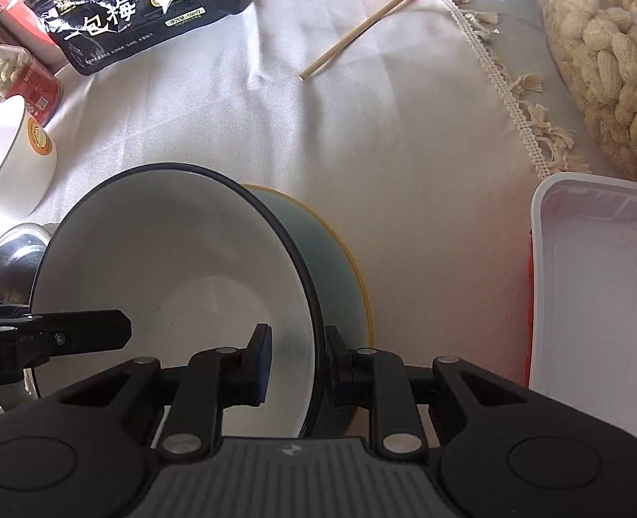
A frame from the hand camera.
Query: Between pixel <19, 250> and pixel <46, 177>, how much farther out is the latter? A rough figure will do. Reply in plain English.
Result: Close to 0.08 metres.
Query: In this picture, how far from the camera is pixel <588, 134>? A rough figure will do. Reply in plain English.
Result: Around 0.21 metres.
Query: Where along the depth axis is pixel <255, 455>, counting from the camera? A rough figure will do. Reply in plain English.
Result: I'd say 0.05 metres.
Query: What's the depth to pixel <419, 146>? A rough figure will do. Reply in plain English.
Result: It's about 0.24 metres away.
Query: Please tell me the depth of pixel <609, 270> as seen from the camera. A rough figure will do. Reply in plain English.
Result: 0.18 metres or so.
